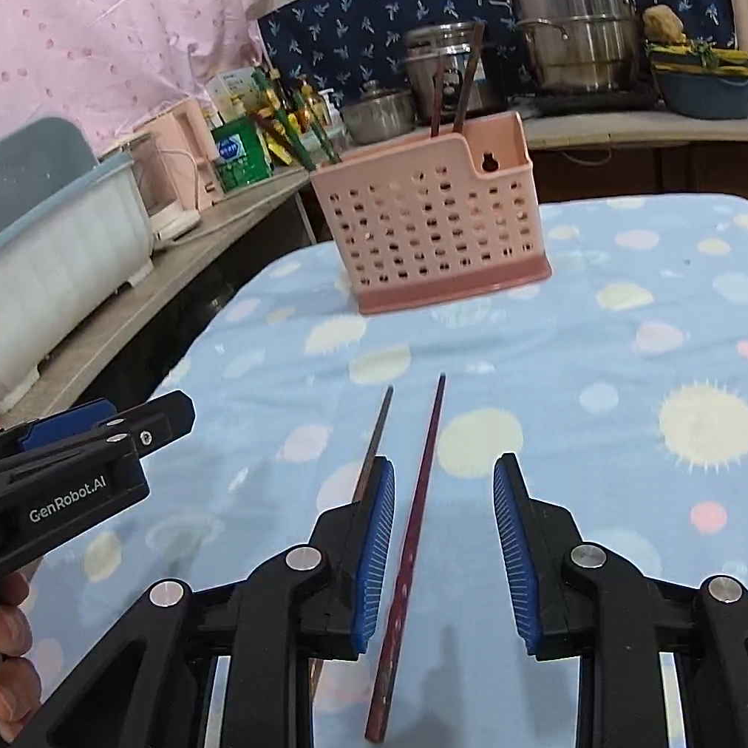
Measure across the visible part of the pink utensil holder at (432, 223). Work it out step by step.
Real size ≈ 18.1 cm
Edges: (334, 241), (536, 193)
Size in the image = √((536 - 334)² + (241 - 193)²) = 208 px
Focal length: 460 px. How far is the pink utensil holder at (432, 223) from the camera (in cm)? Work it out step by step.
Depth = focal length · real size / size in the image = 460 · 18.1 / 208 = 40.0 cm
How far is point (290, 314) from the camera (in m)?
0.48
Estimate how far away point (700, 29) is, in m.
0.83
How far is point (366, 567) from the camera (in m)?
0.08
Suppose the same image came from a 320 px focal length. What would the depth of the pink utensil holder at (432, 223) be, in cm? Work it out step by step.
Depth = focal length · real size / size in the image = 320 · 18.1 / 208 = 27.8 cm
